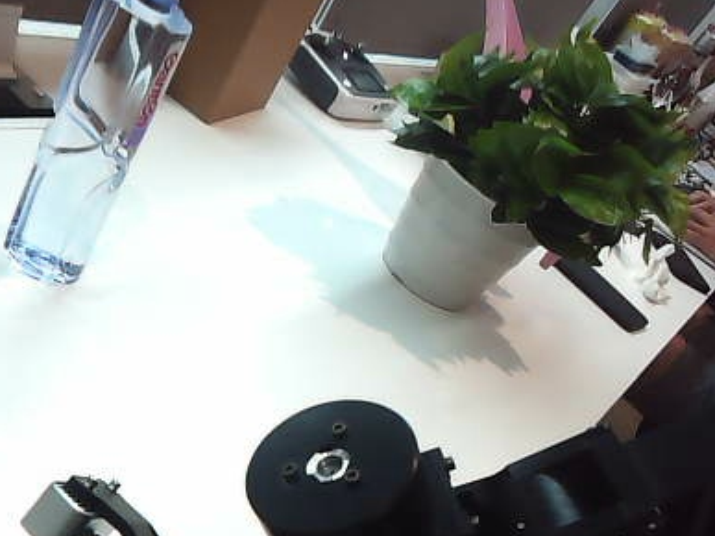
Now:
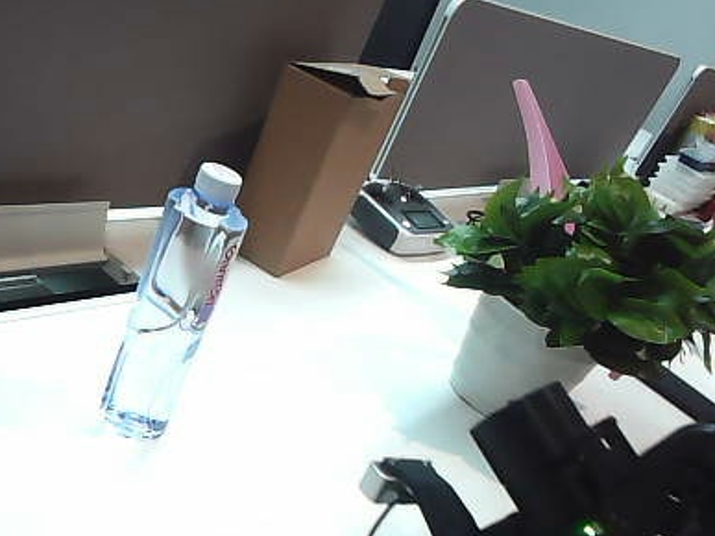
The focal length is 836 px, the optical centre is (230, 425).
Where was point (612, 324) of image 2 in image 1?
[562, 200]
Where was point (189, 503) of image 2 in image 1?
[105, 357]
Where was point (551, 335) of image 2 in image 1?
[497, 209]
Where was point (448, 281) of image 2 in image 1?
[396, 141]
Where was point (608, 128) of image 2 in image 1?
[554, 10]
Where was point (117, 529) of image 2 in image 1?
[23, 378]
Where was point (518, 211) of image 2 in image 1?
[476, 69]
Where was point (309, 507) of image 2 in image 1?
[235, 371]
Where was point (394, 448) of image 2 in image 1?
[323, 321]
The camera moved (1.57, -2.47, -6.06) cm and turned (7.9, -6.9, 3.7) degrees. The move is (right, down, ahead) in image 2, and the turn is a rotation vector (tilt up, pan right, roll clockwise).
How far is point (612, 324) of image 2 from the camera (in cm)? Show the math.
Match in image 1: (562, 200)
Lens distortion: small
With the camera's turn undone = (562, 200) rotated by (-7.9, 6.9, -3.7) degrees = (661, 286)
Shift in x = 661 - 612 = 49 px
Pixels from centre = 661 - 230 = 431 px
Depth = (focal length * move right - pixels from centre * move ahead) / shift = (836 * 1.57 - 431 * (-6.06)) / 49 = (1312.52 - (-2611.86)) / 49 = 3924.38 / 49 = 80.1 cm
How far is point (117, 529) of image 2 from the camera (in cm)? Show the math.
Match in image 1: (23, 378)
Lens distortion: small
With the camera's turn undone = (23, 378) rotated by (-7.9, 6.9, -3.7) degrees = (128, 503)
Shift in y = 503 - 529 = -26 px
Pixels from centre = 503 - 425 = 78 px
Depth = (focal length * move down - pixels from centre * move ahead) / shift = (836 * (-2.47) - 78 * (-6.06)) / (-26) = (-2064.92 - (-472.68)) / (-26) = -1592.24 / (-26) = 61.2 cm
